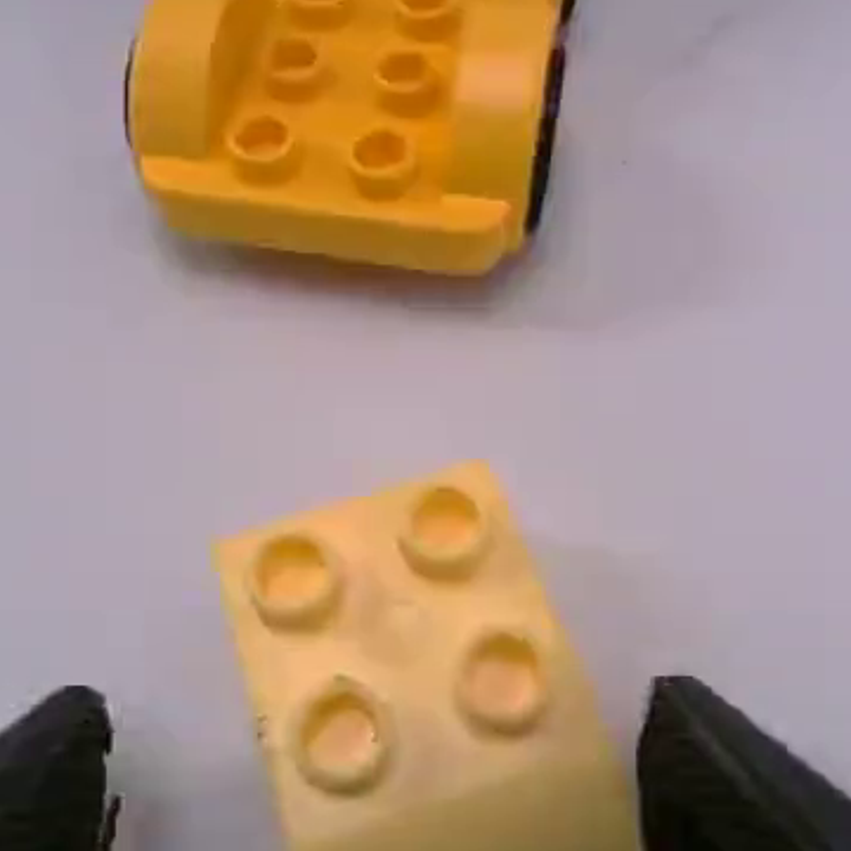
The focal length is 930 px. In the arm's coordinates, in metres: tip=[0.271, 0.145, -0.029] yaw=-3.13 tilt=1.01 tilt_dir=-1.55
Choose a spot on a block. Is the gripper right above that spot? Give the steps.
Block: pixel (447, 771)
Where the gripper would land: (380, 733)
Error right in the image ≈ 0.007 m
Error up in the image ≈ -0.005 m
Image right, in the arm's axes = (cos(yaw), sin(yaw)) = (cos(-3.13), sin(-3.13)) = (-1.000, -0.012)
Image up, in the arm's axes = (-sin(yaw), cos(yaw)) = (0.012, -1.000)
Move = error right × image right + error up × image up = 0.007 × (-1.000, -0.012) + (-0.005) × (0.012, -1.000) = (-0.007, 0.005) m
New position = tip + move = (0.271, 0.145) + (-0.007, 0.005) = (0.264, 0.150) m
Length of the move = √((-0.007)² + 0.005²) = 0.009 m
Lined up (within 0.02 m)? 0.009 < 0.02, so yes
